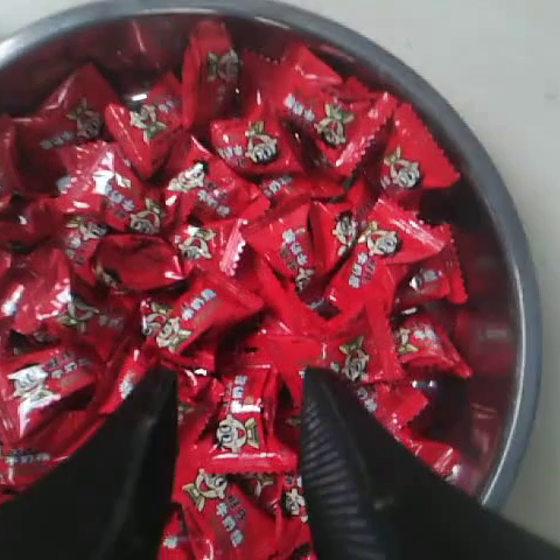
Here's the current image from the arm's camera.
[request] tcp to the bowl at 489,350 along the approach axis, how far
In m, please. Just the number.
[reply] 0.072
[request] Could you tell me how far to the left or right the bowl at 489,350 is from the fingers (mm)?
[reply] right by 86
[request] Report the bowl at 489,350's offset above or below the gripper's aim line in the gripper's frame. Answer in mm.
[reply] down by 28
